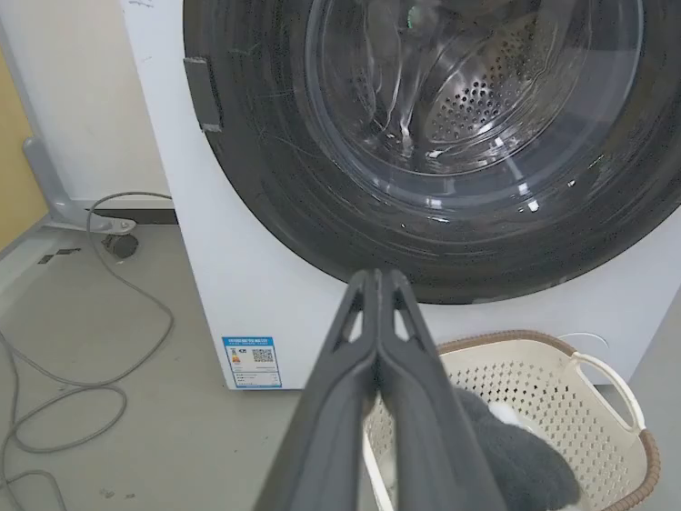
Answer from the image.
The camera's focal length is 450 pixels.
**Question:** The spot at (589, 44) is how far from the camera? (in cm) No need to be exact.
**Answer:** Approximately 40 cm.

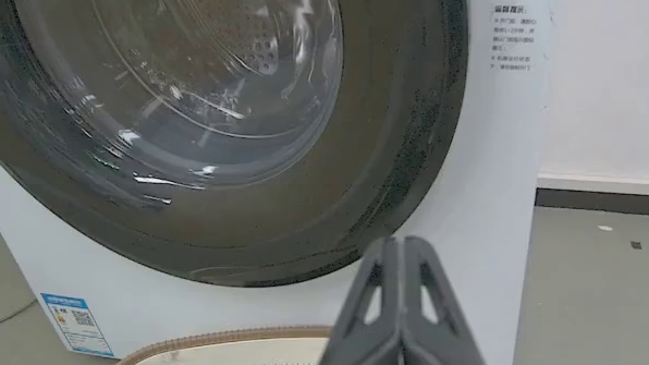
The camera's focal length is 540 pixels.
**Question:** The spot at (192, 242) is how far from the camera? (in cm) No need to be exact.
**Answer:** Approximately 54 cm.

